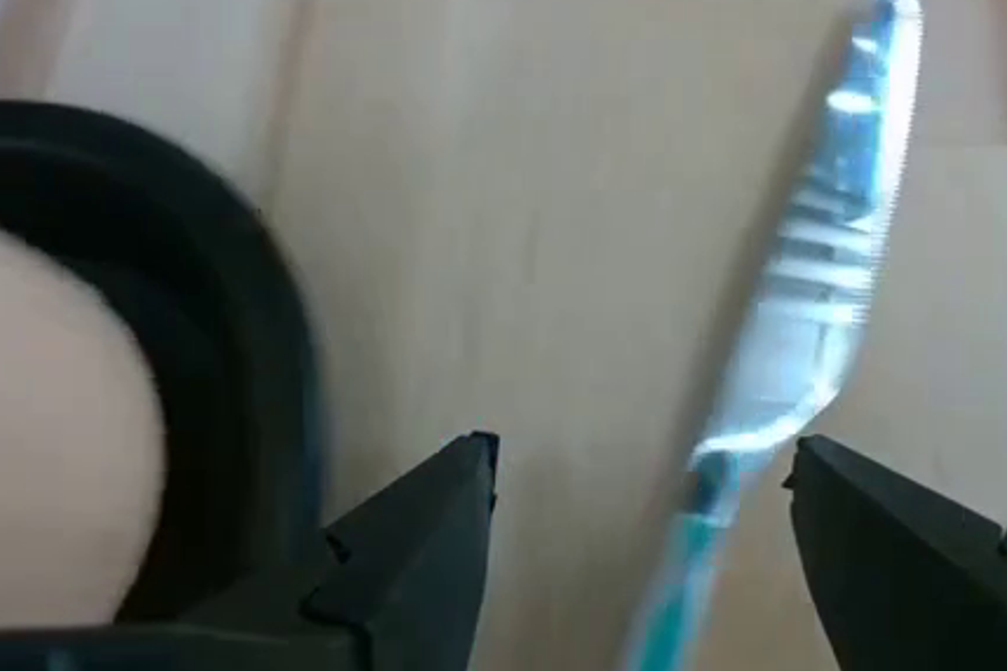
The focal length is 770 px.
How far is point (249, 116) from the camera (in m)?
0.155
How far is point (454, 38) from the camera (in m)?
0.157
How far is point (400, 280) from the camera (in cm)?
14.2
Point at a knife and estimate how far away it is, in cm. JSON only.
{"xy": [810, 303], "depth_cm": 13.4}
